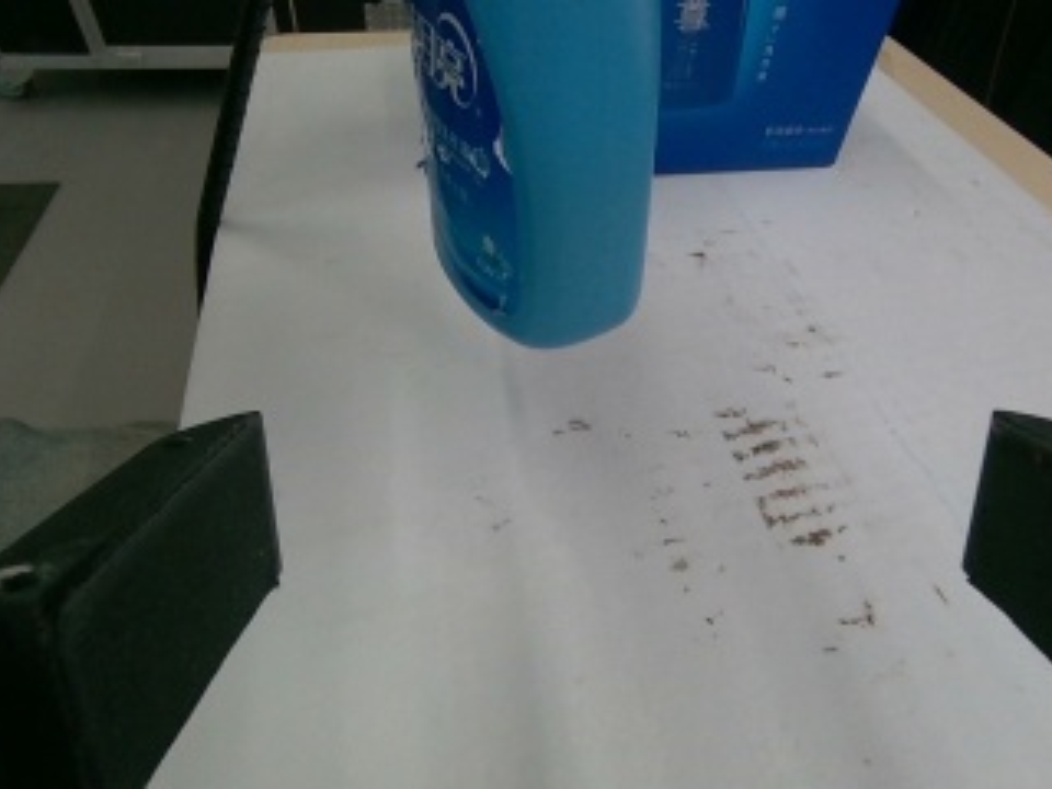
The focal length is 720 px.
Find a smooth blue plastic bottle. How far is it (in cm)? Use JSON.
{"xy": [537, 73], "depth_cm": 14.7}
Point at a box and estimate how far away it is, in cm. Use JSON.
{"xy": [767, 57], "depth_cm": 40.5}
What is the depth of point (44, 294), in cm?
129.3
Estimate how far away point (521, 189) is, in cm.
16.5
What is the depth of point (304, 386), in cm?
30.9
